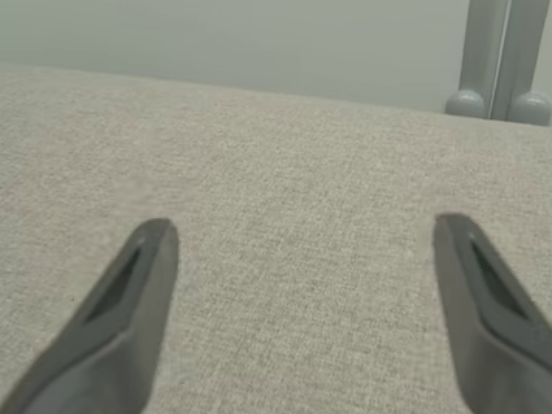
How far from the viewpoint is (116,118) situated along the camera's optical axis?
1.164 feet

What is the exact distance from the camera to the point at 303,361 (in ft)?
0.66

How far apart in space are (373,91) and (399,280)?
0.49 metres

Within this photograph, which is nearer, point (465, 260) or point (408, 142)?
point (465, 260)

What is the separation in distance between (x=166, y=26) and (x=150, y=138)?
1.414 feet

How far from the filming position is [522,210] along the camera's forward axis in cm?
26.8

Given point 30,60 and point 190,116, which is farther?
point 30,60

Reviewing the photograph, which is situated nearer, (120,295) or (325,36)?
(120,295)

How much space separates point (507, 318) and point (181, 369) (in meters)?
0.14

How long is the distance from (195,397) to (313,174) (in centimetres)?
13.2

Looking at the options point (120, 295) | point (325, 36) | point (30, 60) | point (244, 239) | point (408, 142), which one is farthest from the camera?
point (30, 60)

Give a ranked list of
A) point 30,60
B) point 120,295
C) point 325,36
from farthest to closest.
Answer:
point 30,60 > point 325,36 > point 120,295

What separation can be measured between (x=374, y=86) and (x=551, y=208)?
1.441ft

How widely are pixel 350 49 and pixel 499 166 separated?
1.315 feet

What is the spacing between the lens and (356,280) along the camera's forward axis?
0.762 feet

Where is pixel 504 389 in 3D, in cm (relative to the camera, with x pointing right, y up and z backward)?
(2.9, -2.3, -8.0)

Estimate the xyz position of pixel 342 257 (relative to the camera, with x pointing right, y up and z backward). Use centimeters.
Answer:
(2.5, -1.9, -24.2)

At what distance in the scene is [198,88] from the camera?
404 mm

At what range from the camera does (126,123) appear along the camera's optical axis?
0.35 metres

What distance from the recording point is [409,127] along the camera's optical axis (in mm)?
352

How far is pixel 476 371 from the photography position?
0.09m

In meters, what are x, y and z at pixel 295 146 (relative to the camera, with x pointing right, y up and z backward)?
(0.010, 0.030, -0.321)

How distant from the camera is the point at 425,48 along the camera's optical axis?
0.65 m
